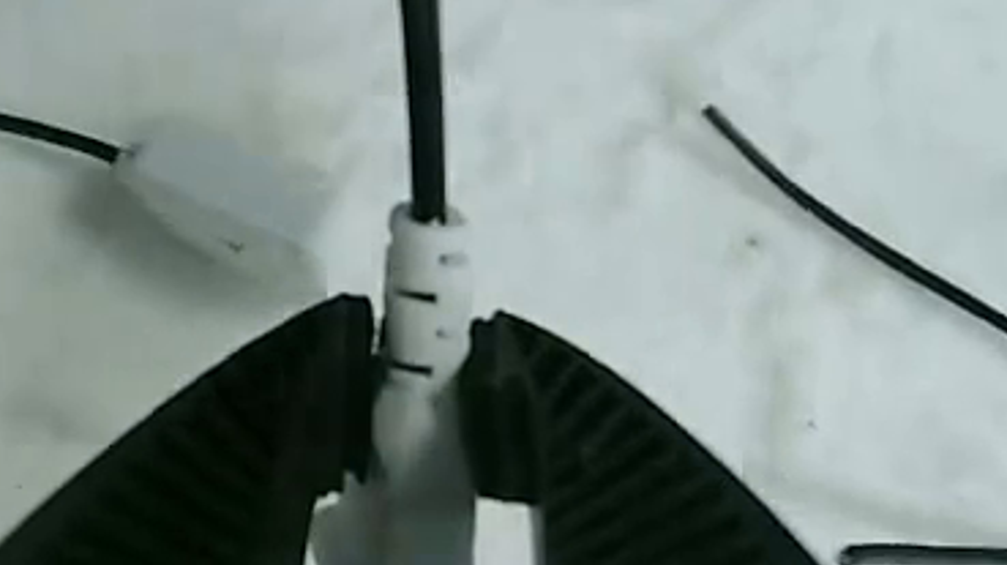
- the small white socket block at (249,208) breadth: 2.5 cm
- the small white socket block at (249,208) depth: 25.4 cm
